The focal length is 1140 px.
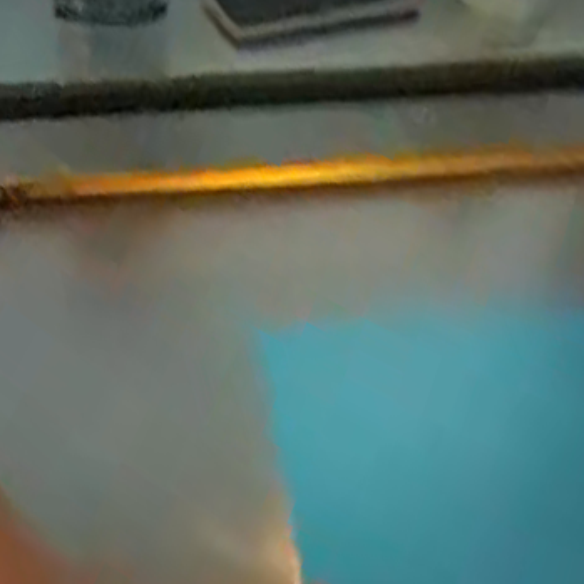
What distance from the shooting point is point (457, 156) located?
742mm

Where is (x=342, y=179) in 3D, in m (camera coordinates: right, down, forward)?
(0.033, -0.073, 0.739)

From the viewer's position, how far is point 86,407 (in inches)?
30.36

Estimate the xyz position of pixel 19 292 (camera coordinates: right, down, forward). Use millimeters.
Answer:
(-184, 0, 770)

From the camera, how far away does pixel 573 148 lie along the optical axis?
0.730m

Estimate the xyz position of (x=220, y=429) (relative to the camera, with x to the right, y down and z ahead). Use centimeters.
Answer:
(-4.8, 9.1, 77.1)

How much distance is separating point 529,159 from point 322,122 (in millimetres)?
139

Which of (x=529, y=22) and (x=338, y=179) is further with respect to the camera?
(x=529, y=22)

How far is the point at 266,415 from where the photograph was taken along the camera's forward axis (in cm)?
76.4

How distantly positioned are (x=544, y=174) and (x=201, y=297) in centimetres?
24.0

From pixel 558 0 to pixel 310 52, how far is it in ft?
1.409

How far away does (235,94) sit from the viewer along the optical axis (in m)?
0.798

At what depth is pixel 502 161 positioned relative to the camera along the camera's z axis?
743 millimetres

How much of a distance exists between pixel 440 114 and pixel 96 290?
0.851 feet

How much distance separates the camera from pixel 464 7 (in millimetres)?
855

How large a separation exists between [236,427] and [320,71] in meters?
0.248

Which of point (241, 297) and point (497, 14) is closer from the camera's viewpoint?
point (241, 297)

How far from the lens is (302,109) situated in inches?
30.00

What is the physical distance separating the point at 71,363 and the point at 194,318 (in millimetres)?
89

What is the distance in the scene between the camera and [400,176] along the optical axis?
74.0 centimetres
